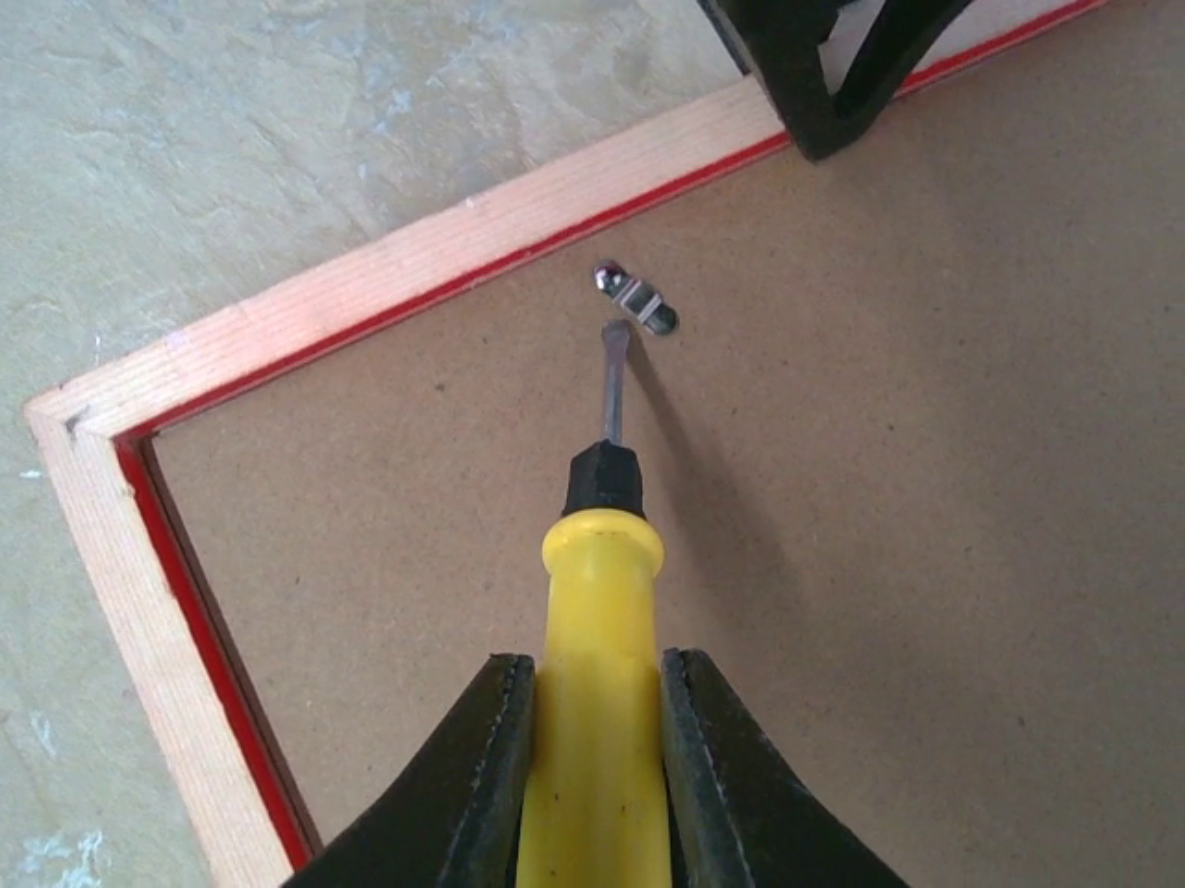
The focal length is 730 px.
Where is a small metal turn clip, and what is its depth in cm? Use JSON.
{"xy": [639, 300], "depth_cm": 16.9}
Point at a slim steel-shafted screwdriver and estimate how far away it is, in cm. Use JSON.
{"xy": [597, 574], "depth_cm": 10.2}
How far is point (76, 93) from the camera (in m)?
0.18
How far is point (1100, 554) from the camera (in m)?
0.17
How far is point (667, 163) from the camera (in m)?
0.17
